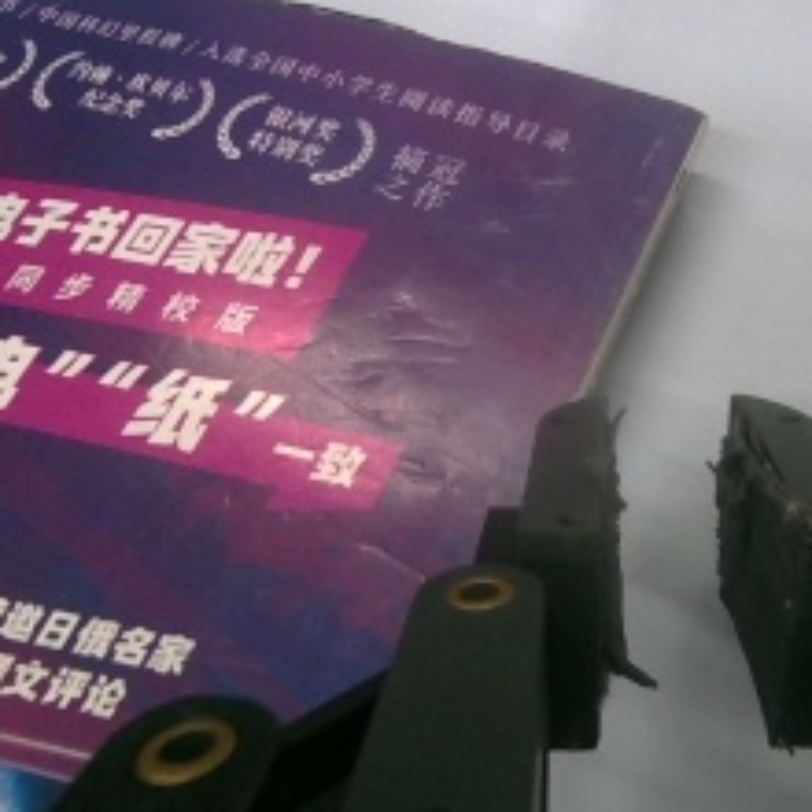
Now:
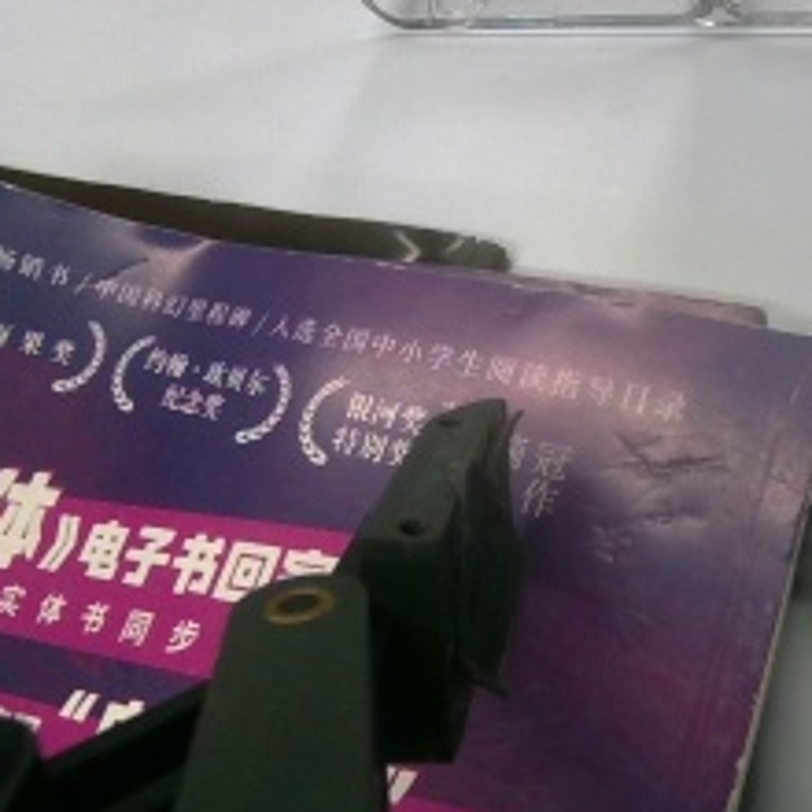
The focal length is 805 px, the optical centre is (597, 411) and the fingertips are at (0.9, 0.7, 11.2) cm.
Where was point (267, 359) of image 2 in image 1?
[194, 75]
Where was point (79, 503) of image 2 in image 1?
out of view
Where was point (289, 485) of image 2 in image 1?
[201, 173]
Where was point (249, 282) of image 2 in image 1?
[184, 14]
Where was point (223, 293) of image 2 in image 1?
[156, 21]
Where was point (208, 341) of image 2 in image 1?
[136, 57]
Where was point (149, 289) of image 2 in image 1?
[87, 16]
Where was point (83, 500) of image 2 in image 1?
out of view
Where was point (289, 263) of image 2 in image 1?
[227, 3]
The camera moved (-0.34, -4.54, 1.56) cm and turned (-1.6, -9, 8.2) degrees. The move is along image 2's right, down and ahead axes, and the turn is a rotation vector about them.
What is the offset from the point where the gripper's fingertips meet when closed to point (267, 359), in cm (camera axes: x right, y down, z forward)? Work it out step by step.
Match in image 1: (194, 75)
Lens distortion: small
With the camera's turn undone = (194, 75) rotated by (1.6, 9, -8.2) degrees = (296, 121)
Disparity in y = 121 - 359 = -238 px
Pixels from centre = 121 - 411 = -290 px
Depth = (focal length * move down - pixels from centre * move ahead) / disparity = (805 * (-4.54) - (-290) * 1.56) / (-238) = (-3654.7 - (-452.4)) / (-238) = -3202.3 / (-238) = 13.5 cm
Right of the camera = (x - centre x) * depth / focal length = (267 - 597) * 13.5 / 805 = -5.5 cm
Down from the camera = (y - centre y) * depth / focal length = (359 - 411) * 13.5 / 805 = -0.9 cm
Offset = (right, down, depth) - fingertips = (-5.5, -0.9, 13.5) - (0.9, 0.7, 11.2) = (-6.4, -1.6, 2.3) cm
Between the fingers? no
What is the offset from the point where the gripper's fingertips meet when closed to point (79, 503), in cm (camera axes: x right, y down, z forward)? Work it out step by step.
Match in image 1: out of view, so can't triangulate
Estimated depth: about 13.5 cm
Right of the camera = (x - centre x) * depth / focal length = (79 - 597) * 13.5 / 805 = -8.7 cm
Down from the camera = (y - centre y) * depth / focal length = (503 - 411) * 13.5 / 805 = 1.5 cm
Offset = (right, down, depth) - fingertips = (-8.7, 1.5, 13.5) - (0.9, 0.7, 11.2) = (-9.6, 0.8, 2.3) cm
Between the fingers? no
